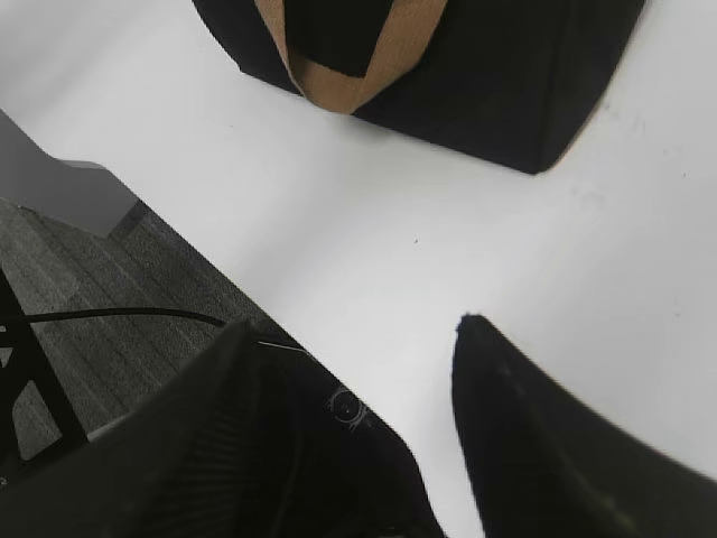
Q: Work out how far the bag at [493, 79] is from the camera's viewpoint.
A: 27.7 cm
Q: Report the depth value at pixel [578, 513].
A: 6.1 cm
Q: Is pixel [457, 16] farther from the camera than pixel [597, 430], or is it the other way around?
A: pixel [457, 16]
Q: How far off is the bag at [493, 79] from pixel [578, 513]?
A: 24.8 cm
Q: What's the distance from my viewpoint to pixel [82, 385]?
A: 124.5 cm
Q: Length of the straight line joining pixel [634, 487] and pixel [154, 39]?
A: 48.3 cm
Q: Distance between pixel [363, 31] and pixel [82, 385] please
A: 121.7 cm
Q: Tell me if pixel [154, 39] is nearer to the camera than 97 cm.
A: yep
